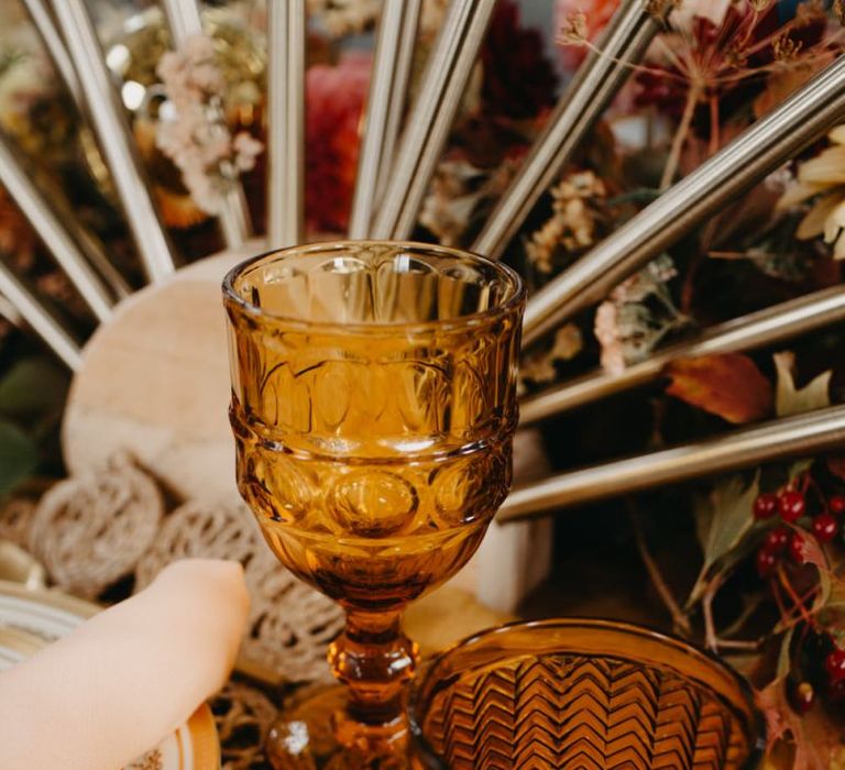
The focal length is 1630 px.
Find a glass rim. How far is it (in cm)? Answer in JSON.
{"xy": [379, 325], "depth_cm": 45.1}
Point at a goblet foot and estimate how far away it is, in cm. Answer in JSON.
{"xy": [335, 737], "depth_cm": 52.6}
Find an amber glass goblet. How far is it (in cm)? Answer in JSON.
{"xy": [369, 453], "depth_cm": 46.9}
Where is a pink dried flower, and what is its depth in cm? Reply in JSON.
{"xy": [333, 139], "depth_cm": 66.5}
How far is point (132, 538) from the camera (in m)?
0.605
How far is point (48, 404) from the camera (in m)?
0.717
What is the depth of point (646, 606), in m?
0.598
